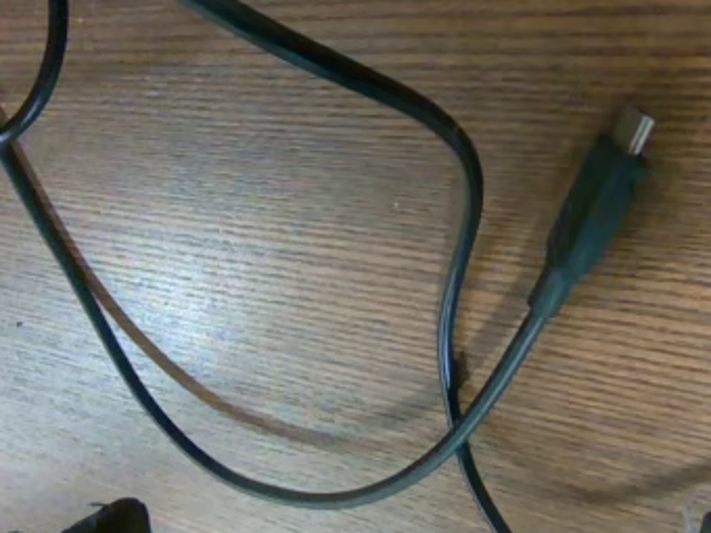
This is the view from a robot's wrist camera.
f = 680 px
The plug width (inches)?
Roughly 0.4in
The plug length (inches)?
Roughly 1.7in
